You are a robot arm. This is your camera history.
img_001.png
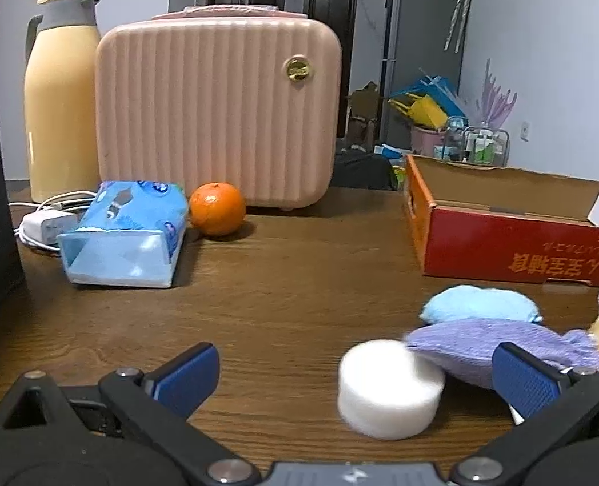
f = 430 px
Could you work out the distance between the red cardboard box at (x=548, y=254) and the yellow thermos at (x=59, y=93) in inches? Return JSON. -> {"result_in": 24.0}
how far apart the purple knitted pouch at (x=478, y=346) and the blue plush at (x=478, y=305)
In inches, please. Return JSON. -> {"result_in": 3.6}
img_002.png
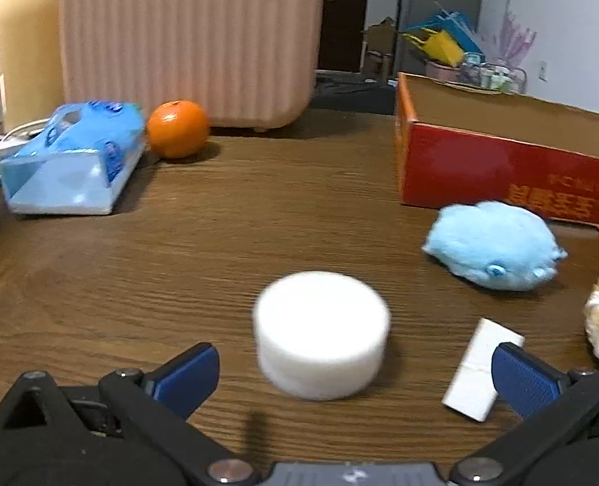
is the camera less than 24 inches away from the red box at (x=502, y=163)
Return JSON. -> {"result": true}
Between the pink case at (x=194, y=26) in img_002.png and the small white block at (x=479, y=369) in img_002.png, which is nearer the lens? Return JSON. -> {"result": "small white block"}
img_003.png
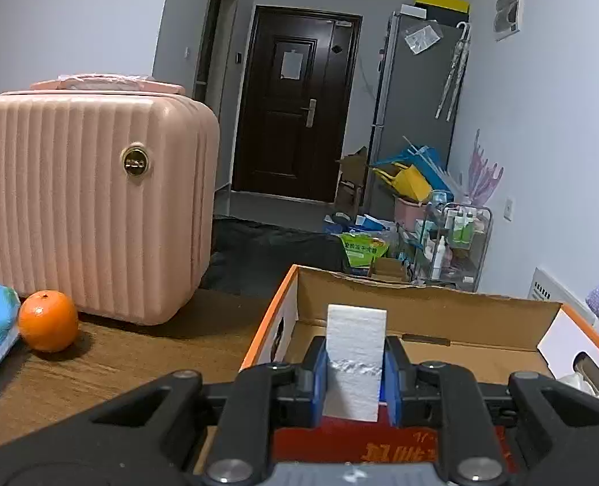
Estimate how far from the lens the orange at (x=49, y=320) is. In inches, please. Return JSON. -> {"result_in": 13.4}
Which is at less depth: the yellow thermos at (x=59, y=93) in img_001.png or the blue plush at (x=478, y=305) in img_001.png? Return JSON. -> {"result": "blue plush"}
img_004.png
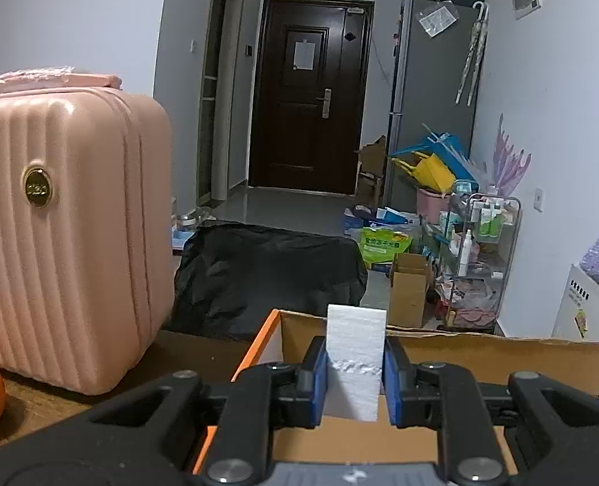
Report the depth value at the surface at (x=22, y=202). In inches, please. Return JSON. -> {"result_in": 9.6}
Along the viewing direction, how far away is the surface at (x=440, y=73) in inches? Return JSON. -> {"result_in": 98.3}
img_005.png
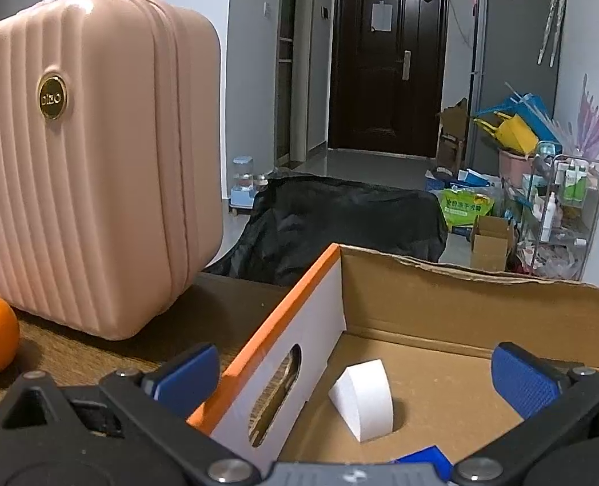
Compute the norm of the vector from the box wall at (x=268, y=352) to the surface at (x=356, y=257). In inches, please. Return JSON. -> {"result_in": 4.4}
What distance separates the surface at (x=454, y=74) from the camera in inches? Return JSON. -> {"result_in": 153.8}
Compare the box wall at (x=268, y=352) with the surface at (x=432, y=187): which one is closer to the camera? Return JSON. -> {"result": "box wall at (x=268, y=352)"}
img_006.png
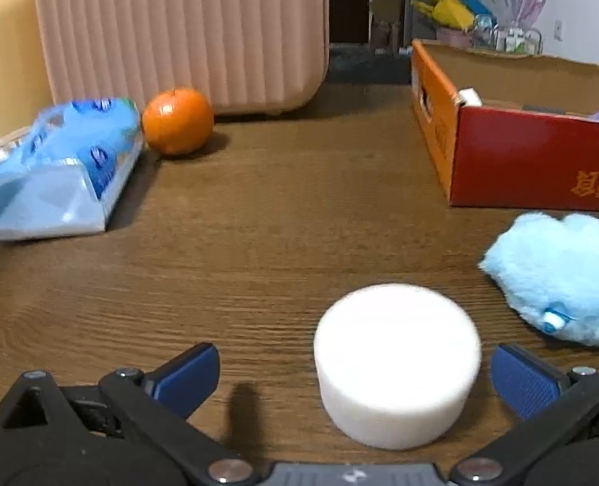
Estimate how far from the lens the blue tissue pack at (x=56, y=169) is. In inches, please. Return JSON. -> {"result_in": 9.4}
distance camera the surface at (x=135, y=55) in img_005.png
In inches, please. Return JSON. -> {"result_in": 8.4}
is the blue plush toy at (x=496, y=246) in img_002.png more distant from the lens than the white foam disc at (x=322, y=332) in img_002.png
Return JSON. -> {"result": true}
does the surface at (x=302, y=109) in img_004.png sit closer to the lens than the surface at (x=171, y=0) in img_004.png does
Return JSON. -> {"result": false}
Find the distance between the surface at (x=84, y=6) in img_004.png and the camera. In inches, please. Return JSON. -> {"result_in": 85.5}
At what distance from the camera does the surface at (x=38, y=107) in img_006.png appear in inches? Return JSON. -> {"result_in": 16.9}
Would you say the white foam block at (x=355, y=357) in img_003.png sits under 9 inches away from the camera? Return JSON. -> {"result": true}
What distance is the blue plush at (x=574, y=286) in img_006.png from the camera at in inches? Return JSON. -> {"result_in": 6.0}
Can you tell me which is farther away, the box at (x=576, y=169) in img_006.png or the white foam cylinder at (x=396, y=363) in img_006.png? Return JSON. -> {"result": "box"}
